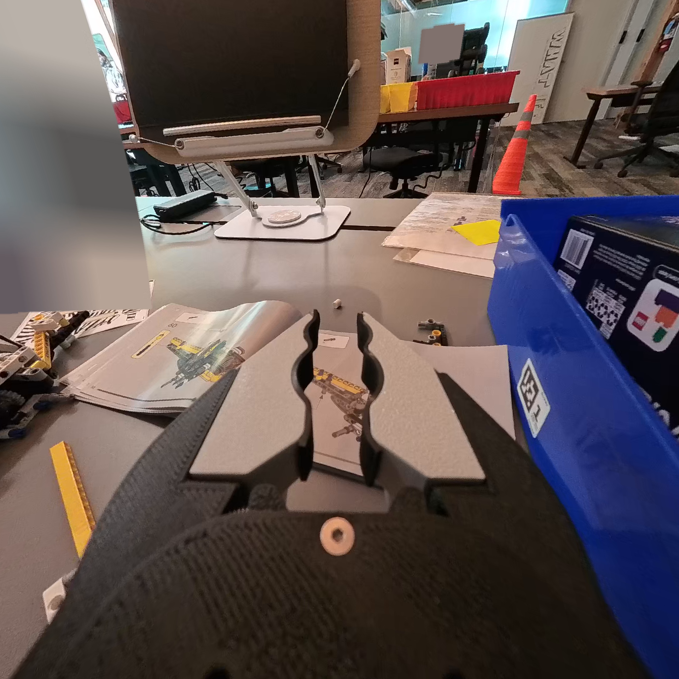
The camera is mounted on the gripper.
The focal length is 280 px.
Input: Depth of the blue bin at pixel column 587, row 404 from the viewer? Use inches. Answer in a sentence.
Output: The camera depth at the blue bin at pixel column 587, row 404 is 4.5 inches.
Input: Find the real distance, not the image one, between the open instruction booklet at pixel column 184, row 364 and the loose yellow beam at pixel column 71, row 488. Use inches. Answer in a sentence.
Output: From the open instruction booklet at pixel column 184, row 364 to the loose yellow beam at pixel column 71, row 488 it is 4.2 inches.
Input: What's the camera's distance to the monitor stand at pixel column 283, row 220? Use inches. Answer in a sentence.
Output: Along the camera's viewing axis, the monitor stand at pixel column 283, row 220 is 20.0 inches out.
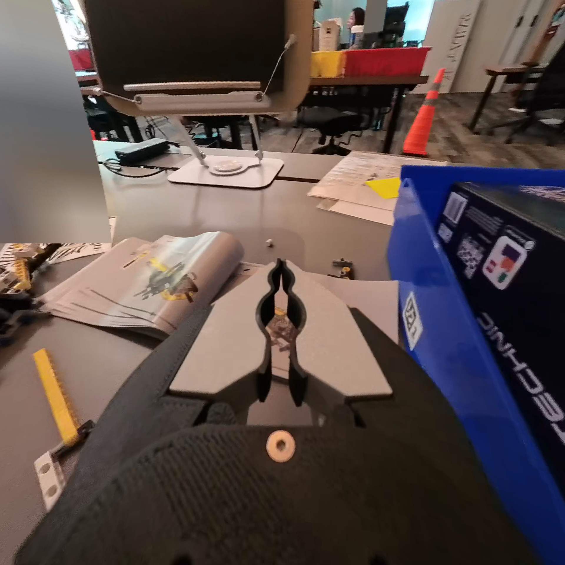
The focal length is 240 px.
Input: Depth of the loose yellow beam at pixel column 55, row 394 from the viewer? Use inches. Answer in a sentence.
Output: The camera depth at the loose yellow beam at pixel column 55, row 394 is 7.2 inches.
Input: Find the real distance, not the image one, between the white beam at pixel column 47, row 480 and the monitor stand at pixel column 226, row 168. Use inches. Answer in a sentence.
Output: From the white beam at pixel column 47, row 480 to the monitor stand at pixel column 226, row 168 it is 20.4 inches.
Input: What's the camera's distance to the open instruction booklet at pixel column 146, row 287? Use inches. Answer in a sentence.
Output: Along the camera's viewing axis, the open instruction booklet at pixel column 146, row 287 is 10.0 inches out.
